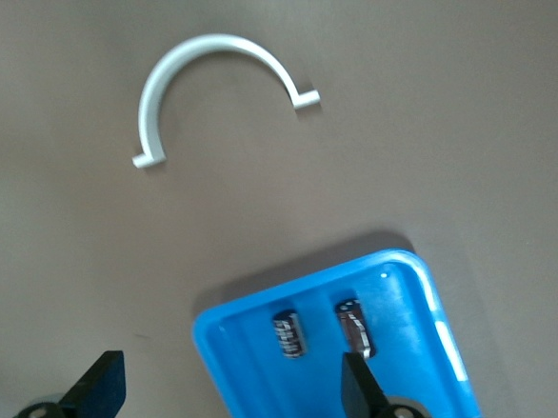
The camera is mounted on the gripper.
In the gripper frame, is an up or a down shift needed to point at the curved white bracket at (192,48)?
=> For pointing at the curved white bracket at (192,48), the required vertical shift in the end effector's frame is up.
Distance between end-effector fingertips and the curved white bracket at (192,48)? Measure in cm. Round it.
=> 30 centimeters, roughly.
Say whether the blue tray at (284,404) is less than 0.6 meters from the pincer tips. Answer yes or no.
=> Yes.
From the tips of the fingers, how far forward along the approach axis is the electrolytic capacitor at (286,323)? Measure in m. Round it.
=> Around 0.23 meters to go.
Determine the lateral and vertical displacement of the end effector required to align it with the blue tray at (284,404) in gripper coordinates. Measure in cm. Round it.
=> To center the blue tray at (284,404) on the tool axis, the gripper moves 4 centimeters to the right and 18 centimeters down.
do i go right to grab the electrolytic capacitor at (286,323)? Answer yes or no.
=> Yes.
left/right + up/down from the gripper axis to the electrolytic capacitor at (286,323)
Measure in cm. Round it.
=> Go 4 centimeters to the right and 6 centimeters down.
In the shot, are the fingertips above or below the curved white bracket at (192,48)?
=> The fingertips appear below the curved white bracket at (192,48) in the shot.
